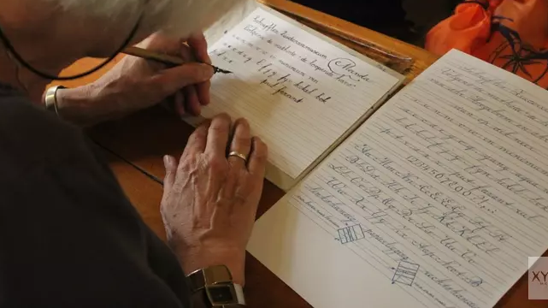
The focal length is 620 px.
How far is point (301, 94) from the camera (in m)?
0.89
